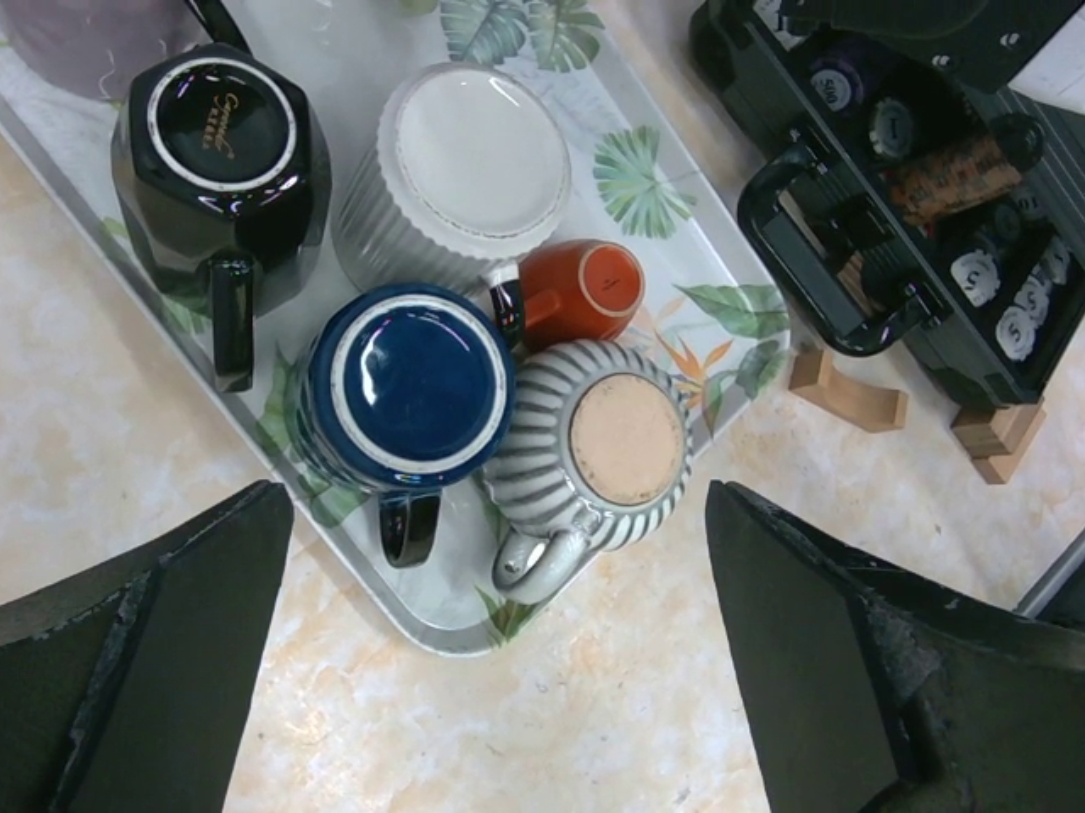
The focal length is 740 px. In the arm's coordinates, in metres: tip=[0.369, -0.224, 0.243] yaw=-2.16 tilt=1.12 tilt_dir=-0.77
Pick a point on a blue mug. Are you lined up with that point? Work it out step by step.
Blue mug: pixel (417, 381)
Going straight down, the gripper lands at: (337, 537)
Error right in the image ~ 0.016 m
Error up in the image ~ 0.057 m
Image right, in the arm's axes = (cos(yaw), sin(yaw)) = (cos(-2.16), sin(-2.16)) = (-0.556, -0.831)
Image up, in the arm's axes = (-sin(yaw), cos(yaw)) = (0.831, -0.556)
Move = error right * image right + error up * image up = 0.016 * (-0.556, -0.831) + 0.057 * (0.831, -0.556) = (0.038, -0.045) m
Target = tip + move = (0.369, -0.224) + (0.038, -0.045) = (0.407, -0.269) m
Distance to move = sqrt(0.038**2 + (-0.045)**2) = 0.059 m
Lined up (within 0.02 m)? 0.059 >= 0.02, so no
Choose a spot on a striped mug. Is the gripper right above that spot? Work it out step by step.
Striped mug: pixel (623, 441)
Going straight down, the gripper lands at: (337, 537)
Error right in the image ~ 0.111 m
Error up in the image ~ 0.041 m
Image right, in the arm's axes = (cos(yaw), sin(yaw)) = (cos(-2.16), sin(-2.16)) = (-0.556, -0.831)
Image up, in the arm's axes = (-sin(yaw), cos(yaw)) = (0.831, -0.556)
Move = error right * image right + error up * image up = 0.111 * (-0.556, -0.831) + 0.041 * (0.831, -0.556) = (-0.028, -0.115) m
Target = tip + move = (0.369, -0.224) + (-0.028, -0.115) = (0.341, -0.339) m
Distance to move = sqrt((-0.028)**2 + (-0.115)**2) = 0.118 m
Lined up (within 0.02 m)? 0.118 >= 0.02, so no
